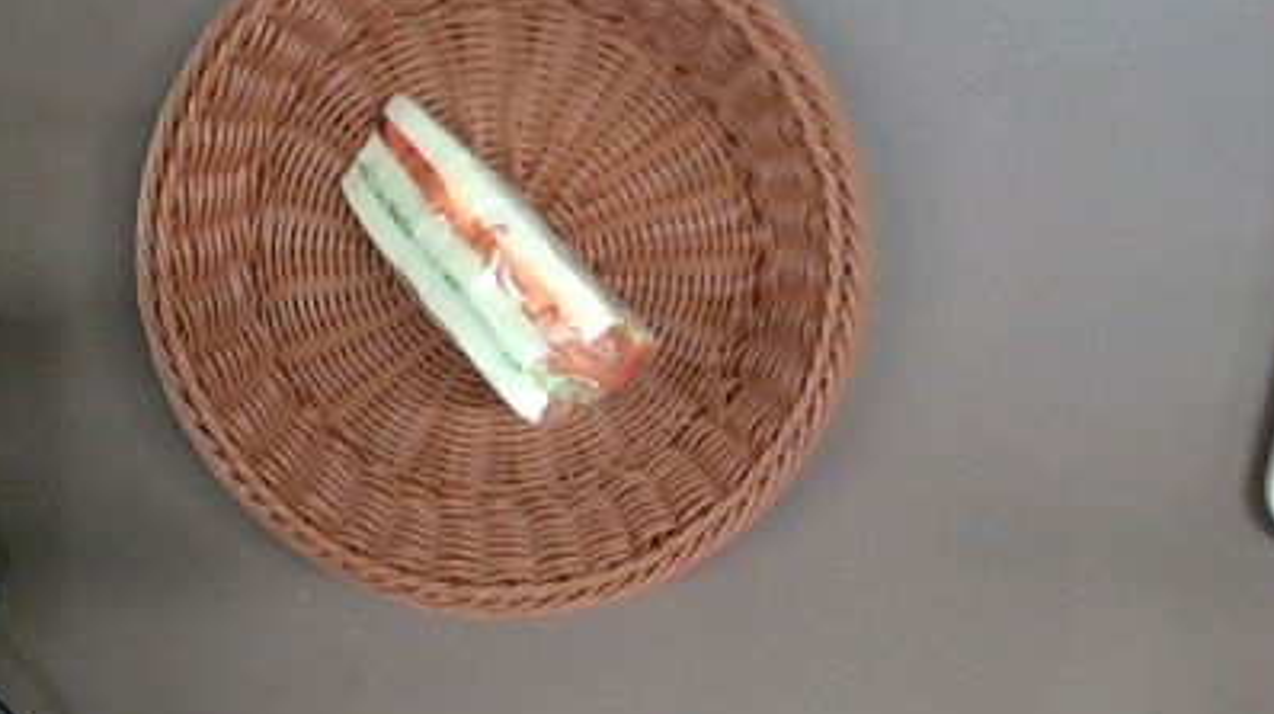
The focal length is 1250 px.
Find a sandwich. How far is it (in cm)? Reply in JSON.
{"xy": [494, 264], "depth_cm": 44.9}
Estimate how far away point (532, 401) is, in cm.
44.1
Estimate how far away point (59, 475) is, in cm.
58.1
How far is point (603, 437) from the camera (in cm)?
56.2
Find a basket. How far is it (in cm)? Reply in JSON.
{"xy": [308, 443], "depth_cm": 55.4}
